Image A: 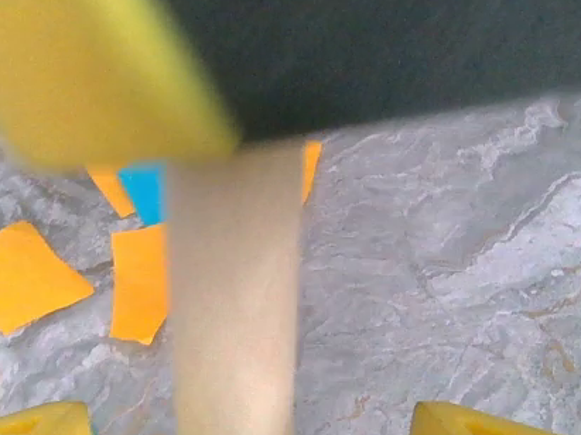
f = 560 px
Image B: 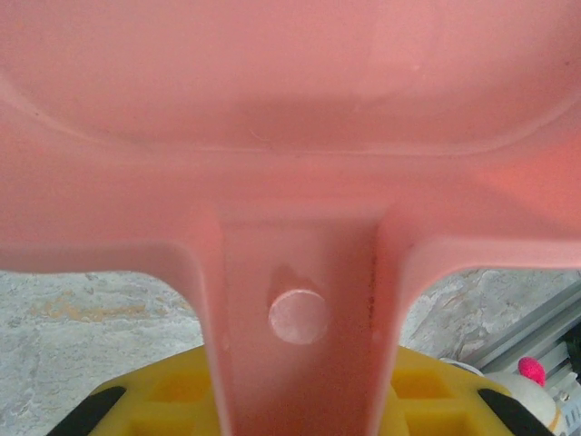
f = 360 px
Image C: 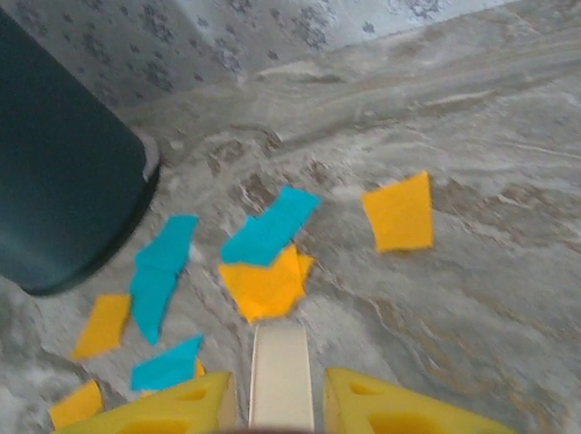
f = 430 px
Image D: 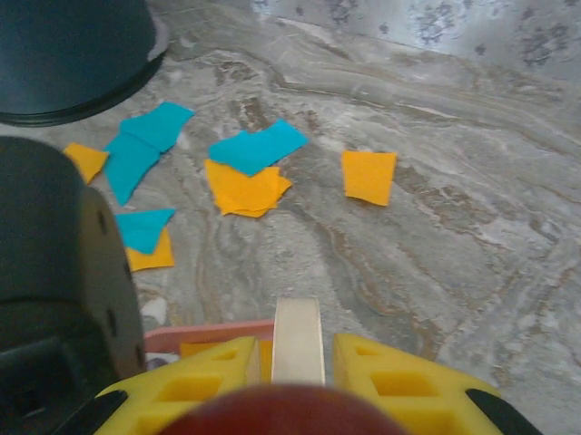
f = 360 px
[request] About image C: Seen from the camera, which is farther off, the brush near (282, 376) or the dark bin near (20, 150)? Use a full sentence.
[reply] Of the pair the brush near (282, 376) and the dark bin near (20, 150), the one farther out is the dark bin.
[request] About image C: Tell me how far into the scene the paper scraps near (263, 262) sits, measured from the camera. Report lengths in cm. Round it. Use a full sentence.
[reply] From where the picture was taken, the paper scraps near (263, 262) are about 35 cm away.
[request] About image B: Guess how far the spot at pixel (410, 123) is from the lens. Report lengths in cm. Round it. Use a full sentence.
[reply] The spot at pixel (410, 123) has a depth from the camera of 7 cm.
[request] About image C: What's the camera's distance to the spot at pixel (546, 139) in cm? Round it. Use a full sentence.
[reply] The z-distance from the camera to the spot at pixel (546, 139) is 30 cm.
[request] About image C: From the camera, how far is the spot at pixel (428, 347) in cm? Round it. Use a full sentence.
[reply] The image puts the spot at pixel (428, 347) at a depth of 26 cm.
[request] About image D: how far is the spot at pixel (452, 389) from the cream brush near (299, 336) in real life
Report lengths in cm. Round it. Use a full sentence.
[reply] The vector from the cream brush near (299, 336) to the spot at pixel (452, 389) has a length of 4 cm.
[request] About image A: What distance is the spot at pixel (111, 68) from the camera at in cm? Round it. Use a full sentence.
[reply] Measured from the camera, the spot at pixel (111, 68) is 4 cm away.
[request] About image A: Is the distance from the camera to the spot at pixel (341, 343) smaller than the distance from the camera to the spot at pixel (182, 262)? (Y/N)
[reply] N
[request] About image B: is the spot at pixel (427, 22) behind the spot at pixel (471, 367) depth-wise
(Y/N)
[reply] N
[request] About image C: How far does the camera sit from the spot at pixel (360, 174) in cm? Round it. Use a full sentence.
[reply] Looking through the camera, the spot at pixel (360, 174) is about 36 cm away.
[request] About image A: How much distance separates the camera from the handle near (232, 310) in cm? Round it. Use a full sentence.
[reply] In camera coordinates, the handle near (232, 310) has a depth of 7 cm.
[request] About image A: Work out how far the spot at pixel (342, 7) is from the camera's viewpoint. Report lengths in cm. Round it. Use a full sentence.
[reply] Relative to the camera, the spot at pixel (342, 7) sits at a depth of 4 cm.
